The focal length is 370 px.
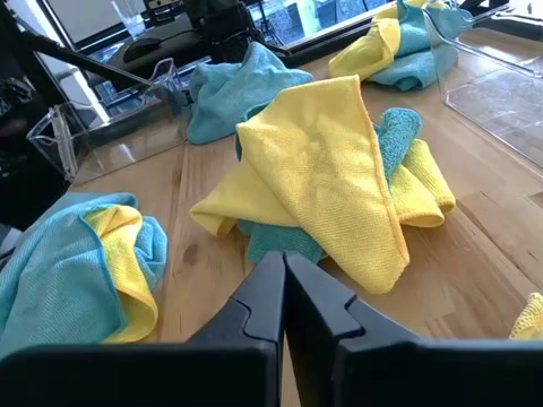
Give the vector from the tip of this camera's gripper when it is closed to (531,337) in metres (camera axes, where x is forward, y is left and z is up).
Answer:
(0.080, -0.125, -0.049)

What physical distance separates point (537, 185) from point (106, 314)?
1.178ft

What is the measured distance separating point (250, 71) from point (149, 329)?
1.319 feet

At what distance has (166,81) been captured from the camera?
593 mm

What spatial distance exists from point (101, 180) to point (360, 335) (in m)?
0.627

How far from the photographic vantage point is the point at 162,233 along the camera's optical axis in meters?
0.402

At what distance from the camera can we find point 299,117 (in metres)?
0.357

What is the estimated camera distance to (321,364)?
6.8cm

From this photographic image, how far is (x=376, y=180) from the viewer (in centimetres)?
26.9

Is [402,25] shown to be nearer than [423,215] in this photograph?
No

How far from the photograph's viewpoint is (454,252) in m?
0.275

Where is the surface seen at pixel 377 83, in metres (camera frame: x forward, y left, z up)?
(0.540, -0.152, 0.174)

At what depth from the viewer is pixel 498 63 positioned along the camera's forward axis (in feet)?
1.545

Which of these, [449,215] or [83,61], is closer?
[449,215]

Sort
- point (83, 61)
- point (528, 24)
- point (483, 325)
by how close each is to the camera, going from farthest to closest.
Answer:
point (83, 61), point (528, 24), point (483, 325)

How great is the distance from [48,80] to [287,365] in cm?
68.2

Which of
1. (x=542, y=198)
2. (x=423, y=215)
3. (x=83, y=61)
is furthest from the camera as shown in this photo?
(x=83, y=61)

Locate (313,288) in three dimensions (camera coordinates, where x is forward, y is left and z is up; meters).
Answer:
(0.080, -0.009, -0.018)

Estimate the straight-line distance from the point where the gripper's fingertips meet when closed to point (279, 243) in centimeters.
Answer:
19.3

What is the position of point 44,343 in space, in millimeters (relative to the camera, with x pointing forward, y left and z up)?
(267, 172, -106)

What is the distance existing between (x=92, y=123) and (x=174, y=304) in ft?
1.409

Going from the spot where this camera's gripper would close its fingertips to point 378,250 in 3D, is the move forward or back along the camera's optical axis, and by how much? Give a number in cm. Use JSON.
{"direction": "forward", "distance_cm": 13.1}

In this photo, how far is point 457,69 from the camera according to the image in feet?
1.603

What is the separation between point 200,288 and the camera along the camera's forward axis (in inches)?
12.90

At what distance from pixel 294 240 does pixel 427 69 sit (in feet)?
1.050

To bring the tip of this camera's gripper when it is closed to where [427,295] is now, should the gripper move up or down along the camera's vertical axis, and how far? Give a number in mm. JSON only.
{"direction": "down", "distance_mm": 44}

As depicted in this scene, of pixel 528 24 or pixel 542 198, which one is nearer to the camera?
pixel 542 198
